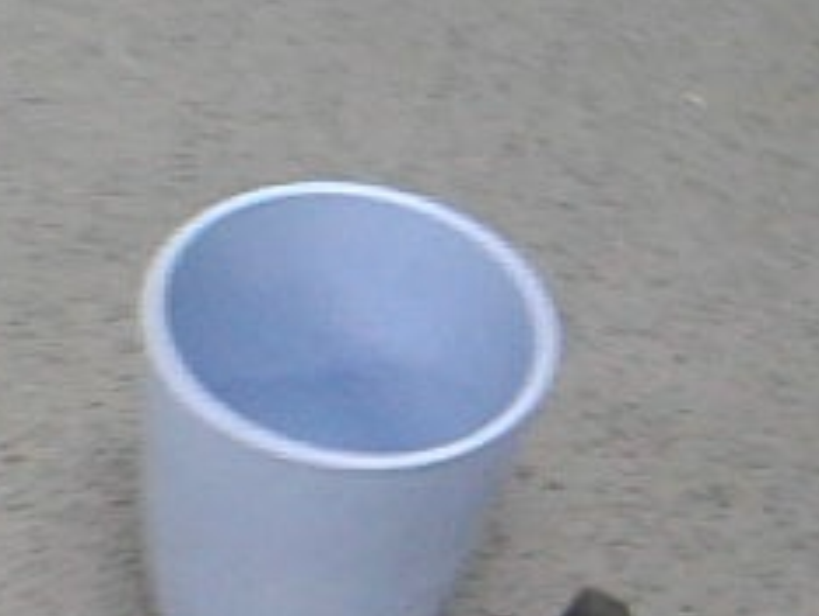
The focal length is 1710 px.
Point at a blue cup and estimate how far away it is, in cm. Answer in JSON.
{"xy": [351, 344], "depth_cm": 37.6}
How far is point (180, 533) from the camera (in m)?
0.341
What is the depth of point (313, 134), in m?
0.539
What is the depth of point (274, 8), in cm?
58.7
